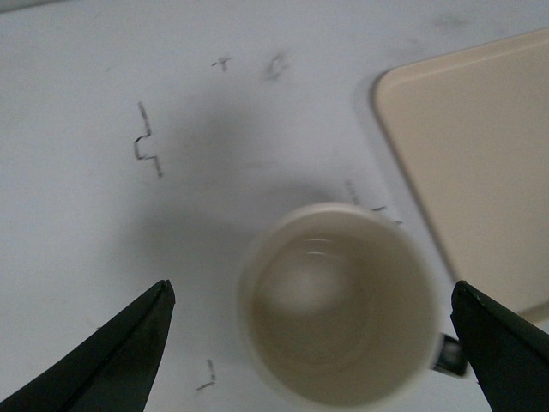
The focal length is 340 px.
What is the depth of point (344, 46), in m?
0.303
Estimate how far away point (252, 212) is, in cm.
25.3
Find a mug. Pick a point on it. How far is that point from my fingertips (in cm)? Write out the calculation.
Where the fingertips would meet: at (304, 283), depth: about 10.2 cm
Mug: at (338, 302), depth: about 23.3 cm
Ahead = object depth - fingertip depth = 23.3 - 10.2 = 13.1 cm
Right of the fingertips: about 3.5 cm
Down from the fingertips: about 4.1 cm
Total distance = sqrt(ahead^2 + right^2 + down^2) = sqrt(13.1^2 + 3.5^2 + 4.1^2) = 14.2 cm
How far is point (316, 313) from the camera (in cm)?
23.0
